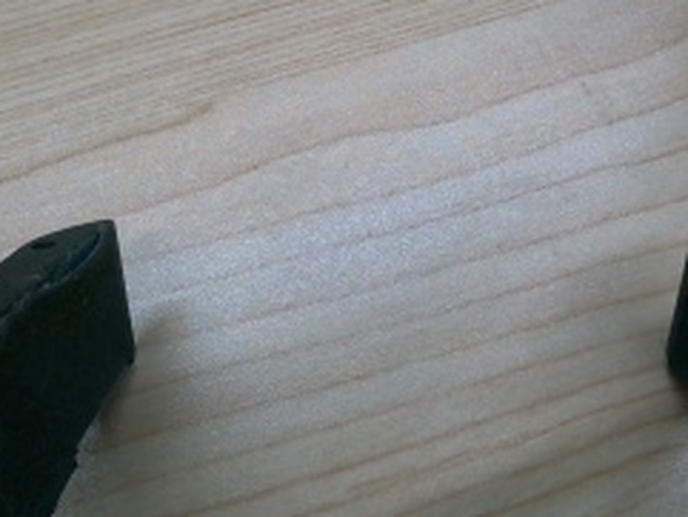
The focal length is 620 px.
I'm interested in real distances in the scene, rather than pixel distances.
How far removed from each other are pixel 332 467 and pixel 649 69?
0.097 meters

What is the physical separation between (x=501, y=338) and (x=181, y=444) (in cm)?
5.2

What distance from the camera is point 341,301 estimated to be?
0.334 ft

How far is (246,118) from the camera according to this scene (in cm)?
11.7

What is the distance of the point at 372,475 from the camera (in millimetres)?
91

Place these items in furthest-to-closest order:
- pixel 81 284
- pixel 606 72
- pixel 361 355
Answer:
1. pixel 606 72
2. pixel 361 355
3. pixel 81 284

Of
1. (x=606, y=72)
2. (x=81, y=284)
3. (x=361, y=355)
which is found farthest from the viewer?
(x=606, y=72)

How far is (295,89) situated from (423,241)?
3.9cm

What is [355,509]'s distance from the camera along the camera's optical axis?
0.089 m

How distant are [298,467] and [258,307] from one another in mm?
26

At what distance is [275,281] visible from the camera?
10.3 centimetres

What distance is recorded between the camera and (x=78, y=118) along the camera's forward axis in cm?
11.7

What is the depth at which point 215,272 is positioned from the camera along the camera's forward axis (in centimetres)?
10.4

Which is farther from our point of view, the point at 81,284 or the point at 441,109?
the point at 441,109

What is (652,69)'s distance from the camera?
0.396 ft

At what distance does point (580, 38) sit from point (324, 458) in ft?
0.313

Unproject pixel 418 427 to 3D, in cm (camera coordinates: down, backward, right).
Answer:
(2.6, -9.3, 1.1)

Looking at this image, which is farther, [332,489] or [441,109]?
[441,109]

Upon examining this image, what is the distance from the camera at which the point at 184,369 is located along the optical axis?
0.320 feet

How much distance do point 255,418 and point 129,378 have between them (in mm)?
21

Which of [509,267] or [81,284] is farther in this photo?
[509,267]

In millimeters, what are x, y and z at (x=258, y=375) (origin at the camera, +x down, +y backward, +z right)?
(18, -97, -13)

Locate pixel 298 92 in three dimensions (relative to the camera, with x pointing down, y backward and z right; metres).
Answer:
(-0.032, -0.119, -0.009)
